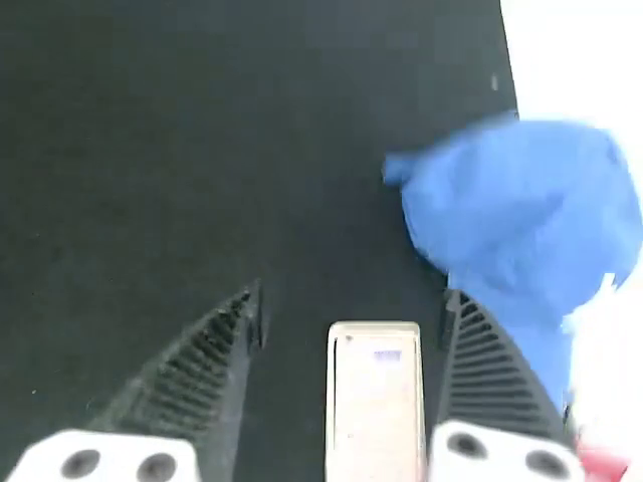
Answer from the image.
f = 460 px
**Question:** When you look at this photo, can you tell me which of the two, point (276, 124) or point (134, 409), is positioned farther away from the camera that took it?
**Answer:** Point (276, 124).

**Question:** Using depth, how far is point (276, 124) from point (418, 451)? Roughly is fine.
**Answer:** My estimate is 240 mm.

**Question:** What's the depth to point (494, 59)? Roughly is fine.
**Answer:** The camera is 416 mm from point (494, 59).

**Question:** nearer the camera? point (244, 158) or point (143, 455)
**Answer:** Going with point (143, 455).

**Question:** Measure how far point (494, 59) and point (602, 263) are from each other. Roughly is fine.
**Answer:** I get 213 mm.

